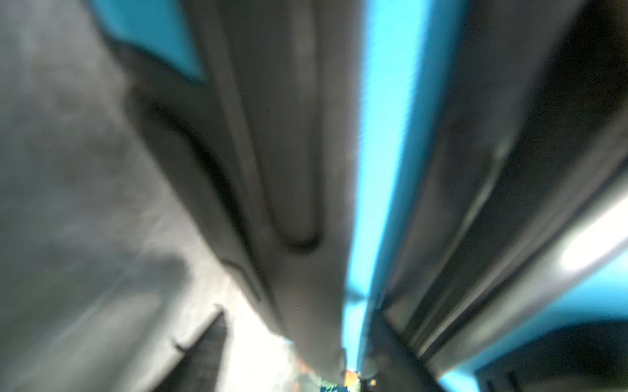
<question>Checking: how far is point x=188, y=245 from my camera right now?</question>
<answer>I'd estimate 111 mm.</answer>
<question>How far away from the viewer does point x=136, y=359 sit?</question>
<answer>Looks like 87 mm.</answer>
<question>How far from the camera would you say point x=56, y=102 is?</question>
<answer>Approximately 61 mm.</answer>
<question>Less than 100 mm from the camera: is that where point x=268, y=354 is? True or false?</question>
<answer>False.</answer>
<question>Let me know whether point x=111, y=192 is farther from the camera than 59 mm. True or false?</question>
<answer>True.</answer>
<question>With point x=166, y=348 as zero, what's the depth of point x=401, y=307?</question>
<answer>Estimated 35 mm.</answer>
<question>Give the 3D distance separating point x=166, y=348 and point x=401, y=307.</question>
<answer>Straight line: 103 mm.</answer>
